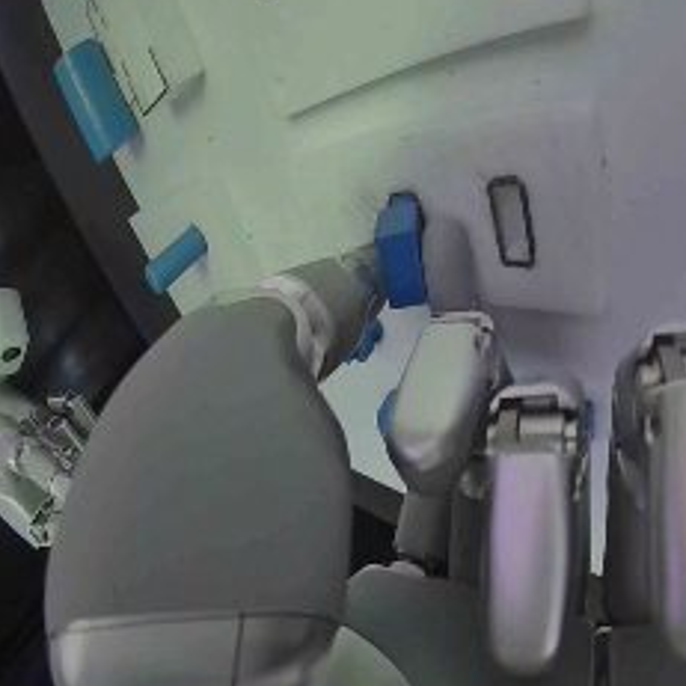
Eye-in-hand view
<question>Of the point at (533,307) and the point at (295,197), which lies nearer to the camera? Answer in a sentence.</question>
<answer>It looks like the point at (533,307) is nearer.</answer>
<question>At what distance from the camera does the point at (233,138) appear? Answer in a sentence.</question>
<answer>I'd estimate 17.9 cm.</answer>
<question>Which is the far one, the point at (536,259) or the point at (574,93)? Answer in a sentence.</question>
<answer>The more distant is the point at (536,259).</answer>
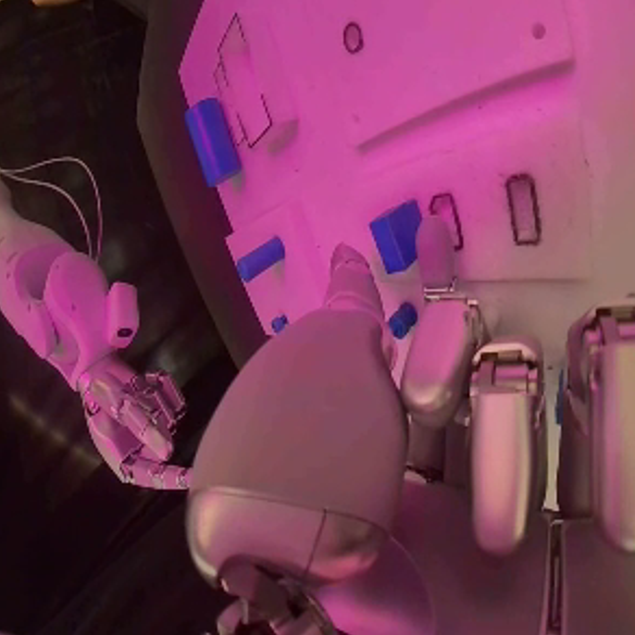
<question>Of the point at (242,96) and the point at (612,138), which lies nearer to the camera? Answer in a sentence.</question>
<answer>It looks like the point at (612,138) is nearer.</answer>
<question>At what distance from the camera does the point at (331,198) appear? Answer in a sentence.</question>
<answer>I'd estimate 18.9 cm.</answer>
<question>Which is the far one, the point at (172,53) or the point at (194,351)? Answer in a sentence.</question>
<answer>The more distant is the point at (194,351).</answer>
